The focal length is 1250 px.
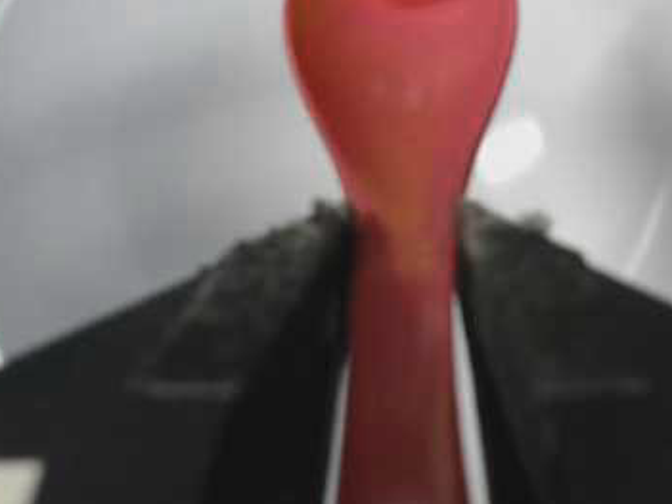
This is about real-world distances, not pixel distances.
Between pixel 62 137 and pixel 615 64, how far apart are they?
0.117 metres

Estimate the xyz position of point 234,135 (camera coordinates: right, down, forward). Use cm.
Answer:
(-2.3, -2.6, 28.3)

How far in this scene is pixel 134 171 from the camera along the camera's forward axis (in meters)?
0.273

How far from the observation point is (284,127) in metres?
0.286

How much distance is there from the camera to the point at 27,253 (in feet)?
0.819

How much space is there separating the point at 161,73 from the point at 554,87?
0.086 metres

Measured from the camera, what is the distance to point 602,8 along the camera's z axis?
0.259 meters

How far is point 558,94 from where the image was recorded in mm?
272

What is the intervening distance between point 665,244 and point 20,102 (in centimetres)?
13.1

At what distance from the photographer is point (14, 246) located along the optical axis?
248mm

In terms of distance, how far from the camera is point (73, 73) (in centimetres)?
26.2

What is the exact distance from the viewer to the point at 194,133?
279mm

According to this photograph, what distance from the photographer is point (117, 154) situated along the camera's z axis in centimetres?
27.0

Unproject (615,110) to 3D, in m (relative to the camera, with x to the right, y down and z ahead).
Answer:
(0.059, -0.030, 0.259)

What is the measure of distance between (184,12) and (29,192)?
0.053 m

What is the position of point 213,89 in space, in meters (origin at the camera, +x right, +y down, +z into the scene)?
(-0.027, -0.037, 0.280)
